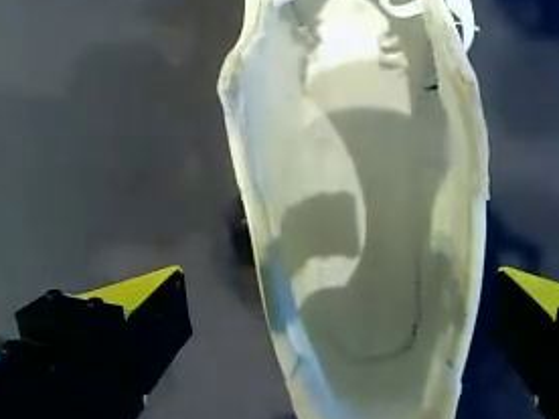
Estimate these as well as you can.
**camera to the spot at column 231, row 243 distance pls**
I'd estimate 22.7 centimetres.

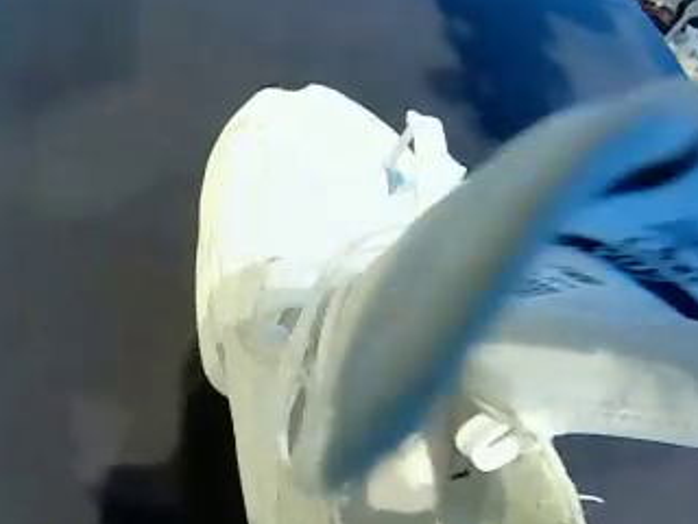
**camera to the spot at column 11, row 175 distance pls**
I'd estimate 19.6 centimetres.

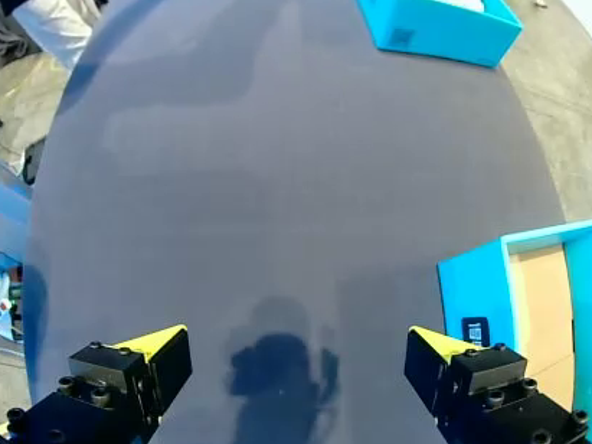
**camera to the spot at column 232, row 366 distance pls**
I'd estimate 33.4 centimetres.

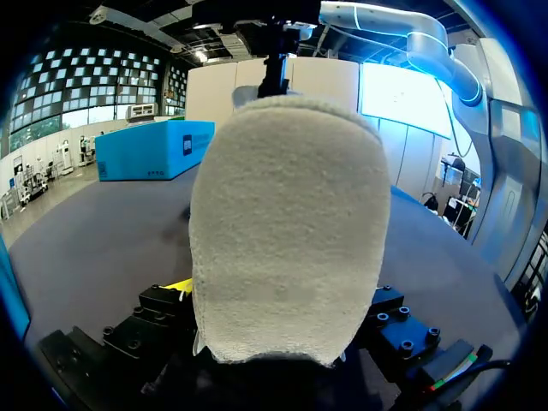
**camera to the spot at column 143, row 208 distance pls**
I'd estimate 24.1 centimetres.

